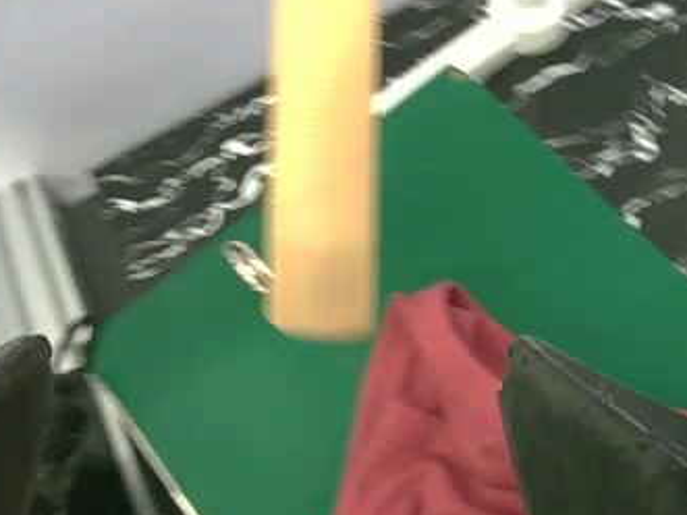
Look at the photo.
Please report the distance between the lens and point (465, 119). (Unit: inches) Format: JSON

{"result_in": 21.3}

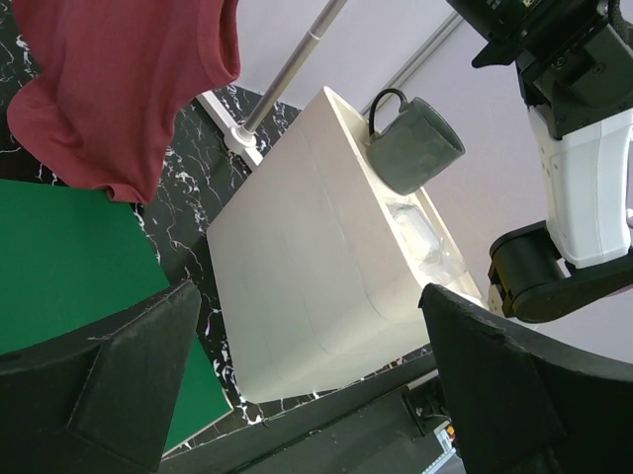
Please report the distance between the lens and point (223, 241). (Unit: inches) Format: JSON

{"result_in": 20.9}

